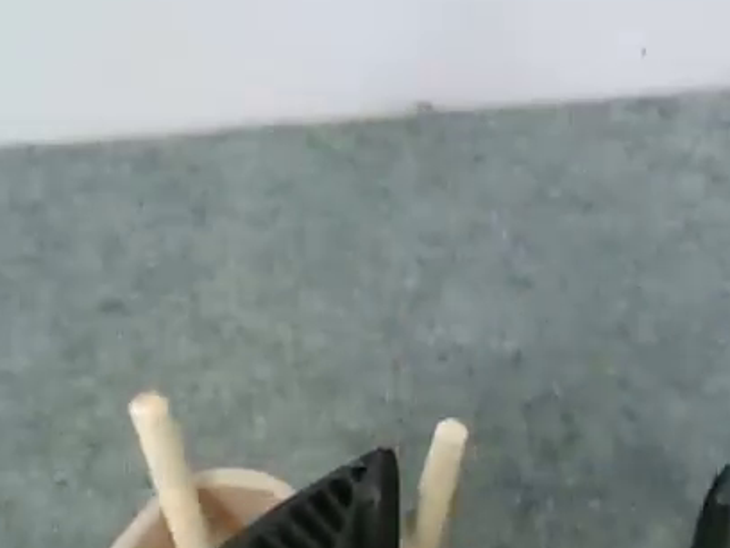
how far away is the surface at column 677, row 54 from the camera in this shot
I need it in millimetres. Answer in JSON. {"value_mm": 418}
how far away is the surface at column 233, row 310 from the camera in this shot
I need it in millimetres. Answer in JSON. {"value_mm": 349}
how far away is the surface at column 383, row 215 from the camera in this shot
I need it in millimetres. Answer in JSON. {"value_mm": 379}
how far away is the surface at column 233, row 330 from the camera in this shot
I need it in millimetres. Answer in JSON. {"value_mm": 344}
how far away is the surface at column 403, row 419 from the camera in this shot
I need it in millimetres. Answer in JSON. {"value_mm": 321}
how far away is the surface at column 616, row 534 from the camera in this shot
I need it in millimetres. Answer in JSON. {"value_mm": 295}
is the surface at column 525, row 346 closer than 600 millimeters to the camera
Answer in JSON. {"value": true}
